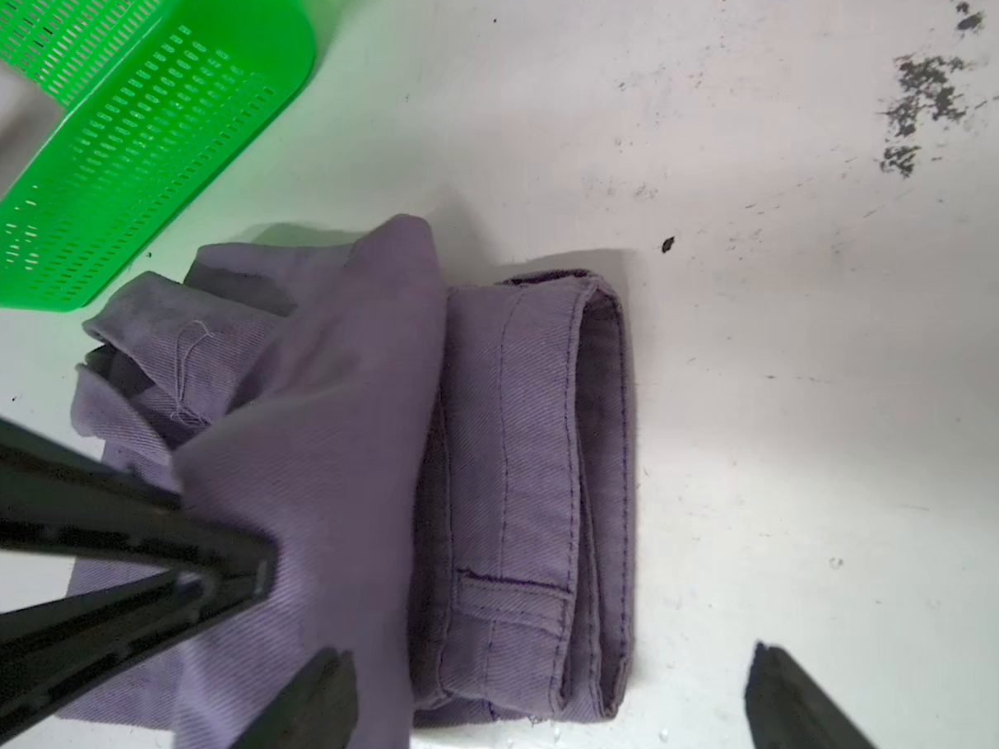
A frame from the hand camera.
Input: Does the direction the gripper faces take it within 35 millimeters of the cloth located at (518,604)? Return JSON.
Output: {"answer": false}
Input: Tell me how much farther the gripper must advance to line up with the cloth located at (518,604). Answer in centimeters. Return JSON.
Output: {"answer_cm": 8.4}
